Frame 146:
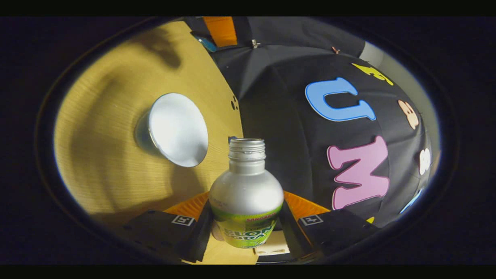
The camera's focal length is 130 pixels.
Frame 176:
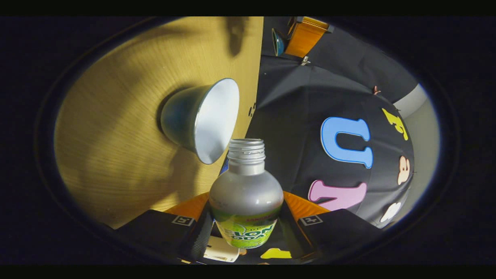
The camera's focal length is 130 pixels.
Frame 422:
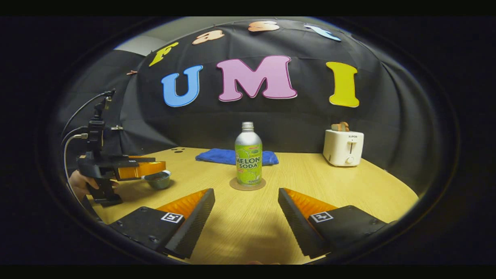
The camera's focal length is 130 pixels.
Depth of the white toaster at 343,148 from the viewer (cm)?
Roughly 37.5 centimeters.
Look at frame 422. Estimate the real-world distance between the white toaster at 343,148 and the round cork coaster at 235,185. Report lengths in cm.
Roughly 40.5 centimeters.
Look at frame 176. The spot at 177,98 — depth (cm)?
Roughly 8.3 centimeters.
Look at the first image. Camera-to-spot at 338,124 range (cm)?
Roughly 43.6 centimeters.
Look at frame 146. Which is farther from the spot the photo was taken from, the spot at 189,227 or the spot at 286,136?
The spot at 286,136.
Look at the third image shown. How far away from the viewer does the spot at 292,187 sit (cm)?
Roughly 30.5 centimeters.
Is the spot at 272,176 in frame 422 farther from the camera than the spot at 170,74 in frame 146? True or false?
True.
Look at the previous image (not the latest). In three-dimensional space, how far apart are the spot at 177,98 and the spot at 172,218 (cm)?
Roughly 10.1 centimeters.
